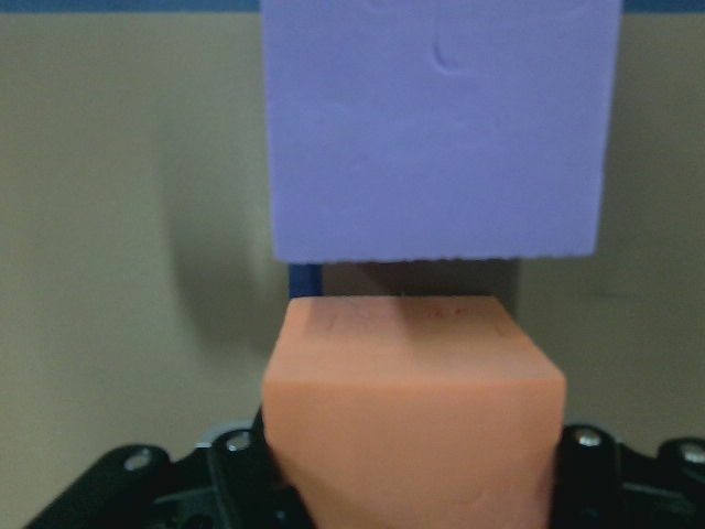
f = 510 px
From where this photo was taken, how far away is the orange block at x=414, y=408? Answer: The camera is 4.1 inches from the orange block at x=414, y=408.
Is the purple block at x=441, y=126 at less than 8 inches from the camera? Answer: yep
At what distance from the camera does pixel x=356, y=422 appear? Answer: Its depth is about 4.2 inches.
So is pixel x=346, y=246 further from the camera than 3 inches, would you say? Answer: yep
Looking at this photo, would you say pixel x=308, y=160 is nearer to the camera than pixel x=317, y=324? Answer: yep
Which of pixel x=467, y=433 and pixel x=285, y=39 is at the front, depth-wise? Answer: Looks like pixel x=285, y=39.
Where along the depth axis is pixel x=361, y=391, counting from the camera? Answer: The depth is 4.1 inches.
